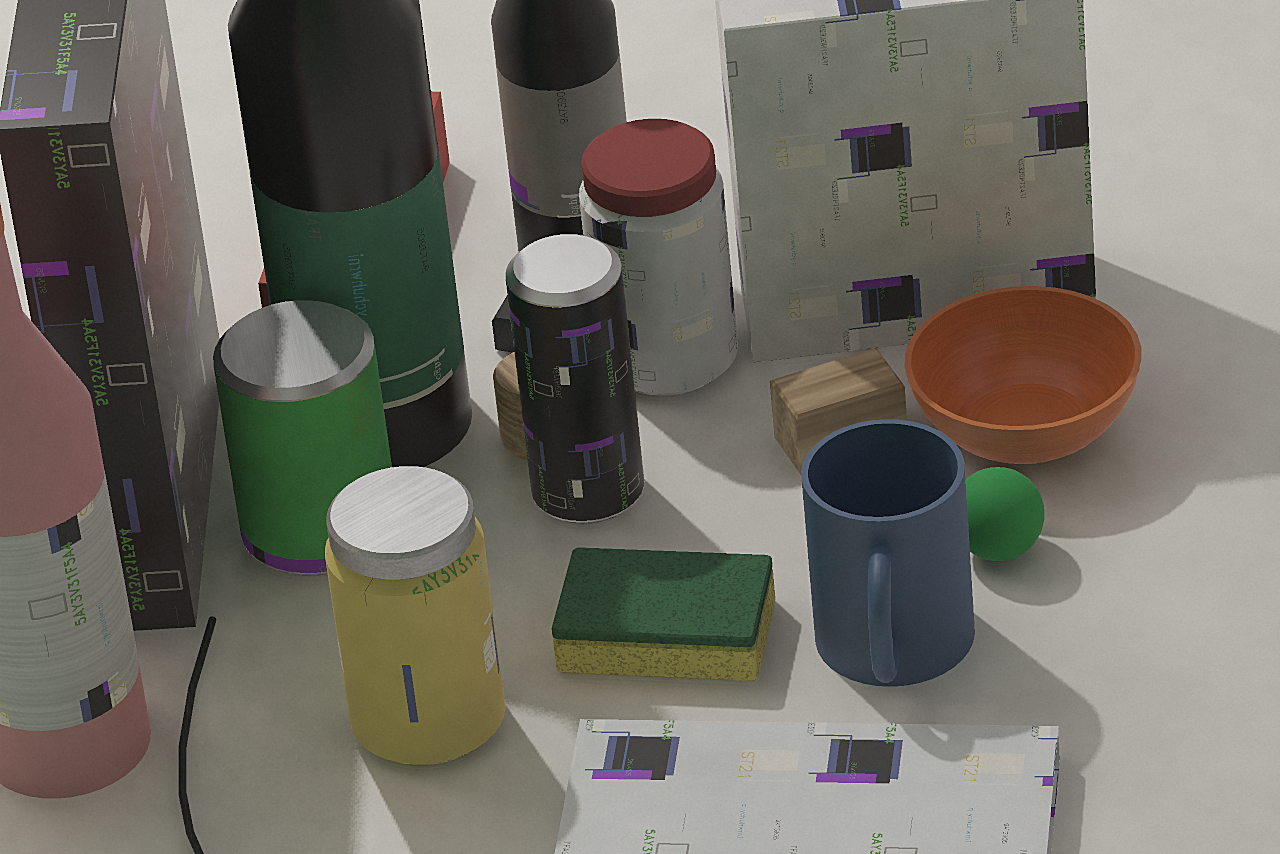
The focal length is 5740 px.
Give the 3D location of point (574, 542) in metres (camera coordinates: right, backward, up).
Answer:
(-0.030, -2.661, -0.054)

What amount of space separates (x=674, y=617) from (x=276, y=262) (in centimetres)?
25.9

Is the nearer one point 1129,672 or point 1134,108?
point 1129,672

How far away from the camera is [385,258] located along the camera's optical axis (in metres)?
2.637

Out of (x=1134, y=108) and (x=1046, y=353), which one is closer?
(x=1046, y=353)

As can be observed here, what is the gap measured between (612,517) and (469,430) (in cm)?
10.2

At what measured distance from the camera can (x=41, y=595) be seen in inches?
97.56

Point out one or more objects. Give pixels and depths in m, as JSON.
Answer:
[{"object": "block", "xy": [833, 400], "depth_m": 2.669}, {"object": "ball", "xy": [1002, 513], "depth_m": 2.596}]

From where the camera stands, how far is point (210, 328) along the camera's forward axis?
2.752 metres

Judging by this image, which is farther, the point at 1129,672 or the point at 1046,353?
the point at 1046,353

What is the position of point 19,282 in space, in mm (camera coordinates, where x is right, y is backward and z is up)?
(-309, -2860, 72)

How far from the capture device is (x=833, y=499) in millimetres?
2572

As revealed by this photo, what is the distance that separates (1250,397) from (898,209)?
0.617 ft

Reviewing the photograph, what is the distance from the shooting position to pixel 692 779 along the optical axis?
2.494 metres

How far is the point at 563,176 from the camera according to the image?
278.1cm

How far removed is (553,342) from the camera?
102.44 inches

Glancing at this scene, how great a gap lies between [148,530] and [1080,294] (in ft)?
1.500

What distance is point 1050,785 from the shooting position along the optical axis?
247.2cm
